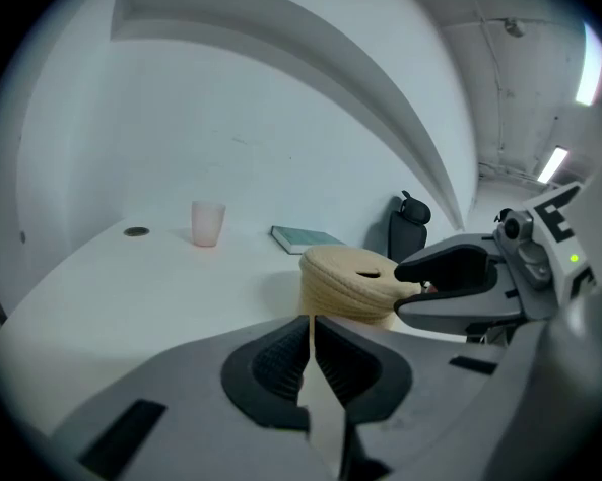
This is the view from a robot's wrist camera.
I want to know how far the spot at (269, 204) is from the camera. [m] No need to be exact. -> Approximately 0.52 meters.
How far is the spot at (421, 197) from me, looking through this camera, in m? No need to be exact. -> Approximately 1.05 meters.
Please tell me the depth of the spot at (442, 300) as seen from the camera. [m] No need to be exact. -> Approximately 0.08 meters.
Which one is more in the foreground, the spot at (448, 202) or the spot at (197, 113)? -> The spot at (197, 113).
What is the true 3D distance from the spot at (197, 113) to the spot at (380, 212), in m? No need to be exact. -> Approximately 0.95 meters.
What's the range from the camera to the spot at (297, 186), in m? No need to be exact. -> Approximately 0.54 meters.
